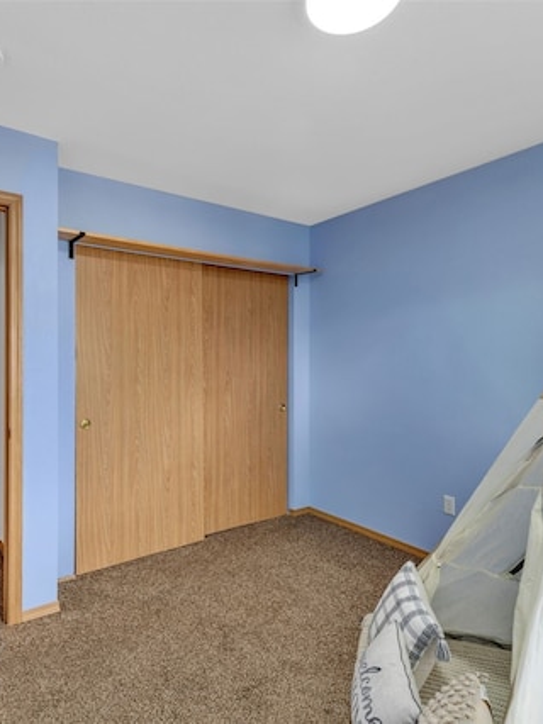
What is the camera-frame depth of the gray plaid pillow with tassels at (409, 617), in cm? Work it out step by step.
Edges: (412, 561), (412, 666)
True span across the view: about 33.3 cm
Apparent span = 666 - 561 = 105 px
Focal length: about 450 px
Depth = focal length * true span / apparent span = 450 * 33.3 / 105 = 142.7 cm
